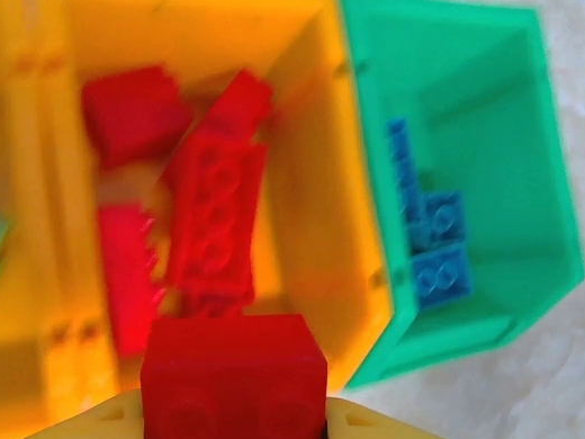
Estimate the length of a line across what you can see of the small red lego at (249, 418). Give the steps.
Real span ≈ 3.0 cm
Opposite edges: (145, 422), (324, 416)
Span in pixels = √((324 - 145)² + (422 - 416)²) = 179 px
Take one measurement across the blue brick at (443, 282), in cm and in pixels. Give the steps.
Real span ≈ 3.1 cm
Opposite edges: (435, 250), (448, 301)
Span in pixels = √((448 - 435)² + (301 - 250)²) = 53 px
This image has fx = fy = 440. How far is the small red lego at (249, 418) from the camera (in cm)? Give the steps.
Distance from the camera = focal length × real span / span in pixels = 440 × 3.0 / 179 = 7.4 cm
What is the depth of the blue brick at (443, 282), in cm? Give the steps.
Distance from the camera = focal length × real span / span in pixels = 440 × 3.1 / 53 = 25.7 cm
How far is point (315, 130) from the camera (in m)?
0.197
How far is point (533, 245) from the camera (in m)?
0.236
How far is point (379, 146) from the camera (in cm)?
18.4
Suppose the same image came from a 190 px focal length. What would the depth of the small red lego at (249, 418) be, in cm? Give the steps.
Distance from the camera = focal length × real span / span in pixels = 190 × 3.0 / 179 = 3.2 cm
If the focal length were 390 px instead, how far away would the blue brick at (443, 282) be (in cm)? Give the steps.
Distance from the camera = focal length × real span / span in pixels = 390 × 3.1 / 53 = 22.8 cm
